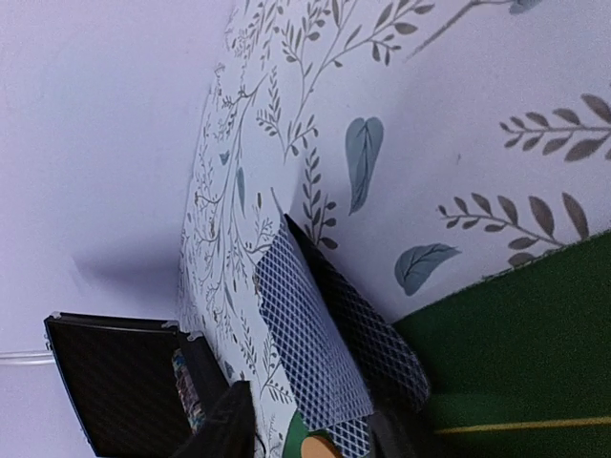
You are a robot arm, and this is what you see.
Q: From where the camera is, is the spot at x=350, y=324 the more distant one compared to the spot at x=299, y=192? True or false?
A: False
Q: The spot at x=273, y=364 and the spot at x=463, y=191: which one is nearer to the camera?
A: Pretty sure it's the spot at x=463, y=191.
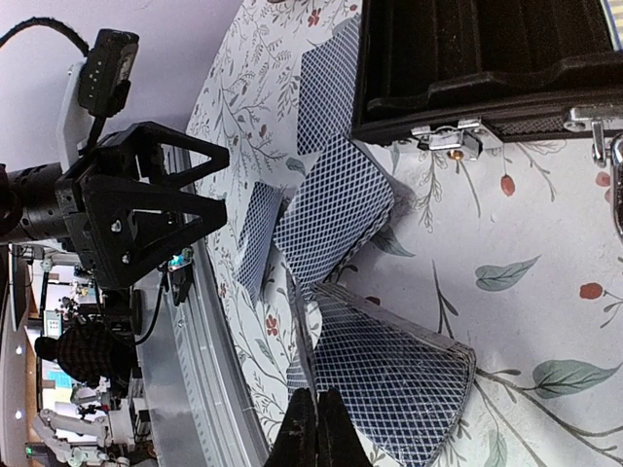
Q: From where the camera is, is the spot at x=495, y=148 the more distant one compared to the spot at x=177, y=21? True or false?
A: False
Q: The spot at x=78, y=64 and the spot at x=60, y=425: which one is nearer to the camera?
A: Pretty sure it's the spot at x=78, y=64.
